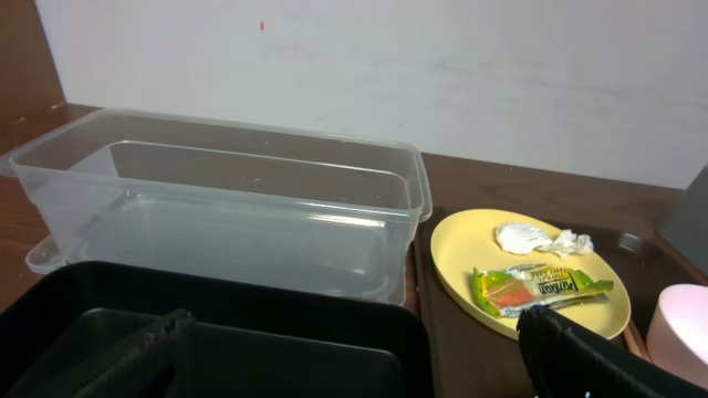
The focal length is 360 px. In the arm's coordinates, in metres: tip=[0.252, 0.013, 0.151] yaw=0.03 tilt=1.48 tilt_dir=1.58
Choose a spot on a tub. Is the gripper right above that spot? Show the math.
Tub: at (222, 210)
Spot straight below the gripper: below the image
Error right in the image ≈ -0.090 m
Error up in the image ≈ 0.165 m
Image right, in the arm's axes = (cos(yaw), sin(yaw)) = (cos(0.03), sin(0.03)) = (1.000, 0.030)
Image up, in the arm's axes = (-sin(yaw), cos(yaw)) = (-0.030, 1.000)
Move = error right * image right + error up * image up = -0.090 * (1.000, 0.030) + 0.165 * (-0.030, 1.000) = (-0.095, 0.162) m
Goal = tip + move = (0.252, 0.013) + (-0.095, 0.162) = (0.157, 0.175) m
Distance to move = sqrt((-0.095)^2 + 0.162^2) = 0.188 m
Lined up (within 0.02 m)? 0.188 >= 0.02, so no
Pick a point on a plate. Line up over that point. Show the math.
Plate: at (465, 249)
Spot straight below the gripper: below the image
Error right in the image ≈ 0.140 m
Error up in the image ≈ 0.239 m
Image right, in the arm's axes = (cos(yaw), sin(yaw)) = (cos(0.03), sin(0.03)) = (1.000, 0.030)
Image up, in the arm's axes = (-sin(yaw), cos(yaw)) = (-0.030, 1.000)
Move = error right * image right + error up * image up = 0.140 * (1.000, 0.030) + 0.239 * (-0.030, 1.000) = (0.133, 0.243) m
Goal = tip + move = (0.252, 0.013) + (0.133, 0.243) = (0.385, 0.256) m
Distance to move = sqrt(0.133^2 + 0.243^2) = 0.277 m
Lined up before the move (within 0.02 m)? 0.277 >= 0.02, so no
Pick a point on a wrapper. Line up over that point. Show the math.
Wrapper: at (537, 290)
Spot straight below the gripper: below the image
Error right in the image ≈ 0.196 m
Error up in the image ≈ 0.182 m
Image right, in the arm's axes = (cos(yaw), sin(yaw)) = (cos(0.03), sin(0.03)) = (1.000, 0.030)
Image up, in the arm's axes = (-sin(yaw), cos(yaw)) = (-0.030, 1.000)
Move = error right * image right + error up * image up = 0.196 * (1.000, 0.030) + 0.182 * (-0.030, 1.000) = (0.191, 0.188) m
Goal = tip + move = (0.252, 0.013) + (0.191, 0.188) = (0.443, 0.201) m
Distance to move = sqrt(0.191^2 + 0.188^2) = 0.268 m
Lined up before the move (within 0.02 m)? 0.268 >= 0.02, so no
